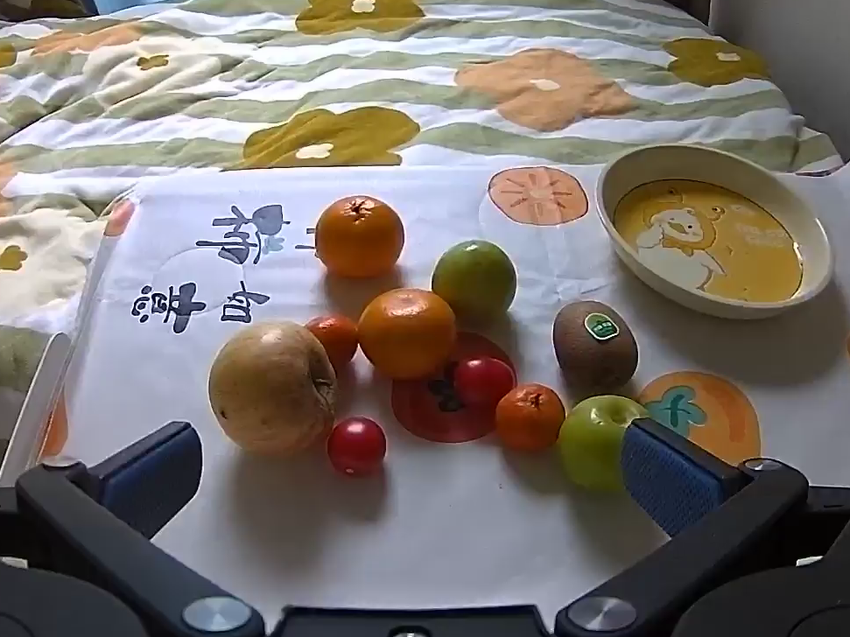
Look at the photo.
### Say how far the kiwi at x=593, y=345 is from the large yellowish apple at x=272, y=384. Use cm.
Around 18.3 cm.

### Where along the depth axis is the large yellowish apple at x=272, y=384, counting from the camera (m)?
Maybe 0.318 m.

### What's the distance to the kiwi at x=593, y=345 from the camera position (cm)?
It's 36.8 cm away.

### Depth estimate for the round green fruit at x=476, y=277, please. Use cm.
Estimated at 40.2 cm.

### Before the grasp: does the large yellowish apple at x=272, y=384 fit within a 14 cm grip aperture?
Yep.

